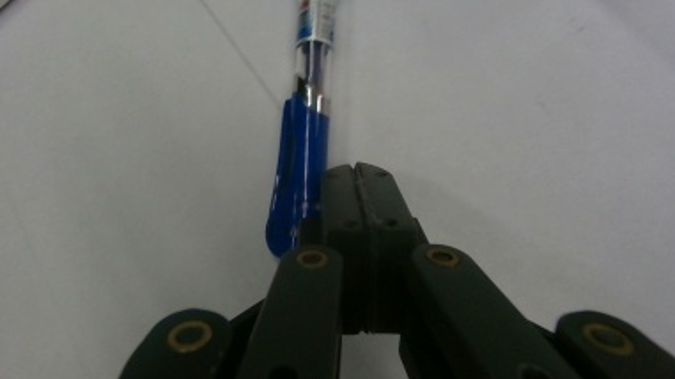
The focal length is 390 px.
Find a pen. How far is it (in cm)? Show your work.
Pixel: (310, 96)
Opposite edges: (284, 106), (326, 112)
Apparent size = √((326 - 284)² + (112 - 106)²) = 42 px
Actual size ≈ 1.4 cm
Depth = focal length · actual size / apparent size = 390 · 1.4 / 42 = 13.0 cm
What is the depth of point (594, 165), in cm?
10.6
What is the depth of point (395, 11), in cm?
12.6
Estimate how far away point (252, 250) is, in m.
0.12
